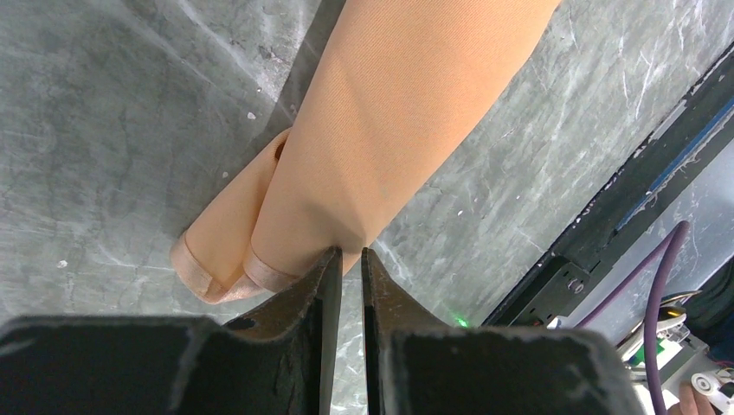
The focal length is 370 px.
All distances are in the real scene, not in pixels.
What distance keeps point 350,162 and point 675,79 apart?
9.47 inches

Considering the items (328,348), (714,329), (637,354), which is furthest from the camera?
(714,329)

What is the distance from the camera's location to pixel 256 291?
14.5 centimetres

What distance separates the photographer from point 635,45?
0.198 m

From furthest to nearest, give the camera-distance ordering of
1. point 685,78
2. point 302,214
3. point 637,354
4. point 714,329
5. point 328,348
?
point 714,329, point 637,354, point 685,78, point 302,214, point 328,348

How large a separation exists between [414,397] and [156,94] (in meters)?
0.113

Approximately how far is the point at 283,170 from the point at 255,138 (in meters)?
0.018

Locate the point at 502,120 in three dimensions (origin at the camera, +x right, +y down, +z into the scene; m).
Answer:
(0.067, -0.044, 0.182)

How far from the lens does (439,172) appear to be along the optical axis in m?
0.181

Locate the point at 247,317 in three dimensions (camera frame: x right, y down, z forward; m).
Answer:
(-0.025, 0.023, 0.079)

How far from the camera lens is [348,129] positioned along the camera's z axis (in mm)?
118

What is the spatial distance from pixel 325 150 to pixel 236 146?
0.033 metres

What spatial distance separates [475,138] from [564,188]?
0.104 metres

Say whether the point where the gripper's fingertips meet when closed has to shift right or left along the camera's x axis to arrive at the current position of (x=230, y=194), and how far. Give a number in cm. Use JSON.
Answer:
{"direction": "left", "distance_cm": 4.0}

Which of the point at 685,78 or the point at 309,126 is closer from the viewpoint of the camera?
the point at 309,126

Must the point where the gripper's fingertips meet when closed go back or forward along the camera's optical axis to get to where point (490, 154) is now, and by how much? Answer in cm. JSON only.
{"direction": "forward", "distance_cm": 4.2}

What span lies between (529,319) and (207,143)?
0.296 metres

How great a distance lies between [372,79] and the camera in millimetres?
114

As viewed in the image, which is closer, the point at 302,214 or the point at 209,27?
the point at 209,27

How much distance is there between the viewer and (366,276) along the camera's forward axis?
4.35 inches

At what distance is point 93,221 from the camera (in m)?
0.119

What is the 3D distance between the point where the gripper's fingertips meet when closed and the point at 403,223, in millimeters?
49

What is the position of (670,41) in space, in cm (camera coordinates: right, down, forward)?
(17.3, -9.5, 21.0)

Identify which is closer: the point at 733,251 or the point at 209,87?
the point at 209,87

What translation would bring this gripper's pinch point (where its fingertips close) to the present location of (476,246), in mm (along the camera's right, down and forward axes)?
(75, 6, 84)

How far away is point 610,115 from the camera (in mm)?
224

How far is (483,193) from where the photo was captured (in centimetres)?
20.6
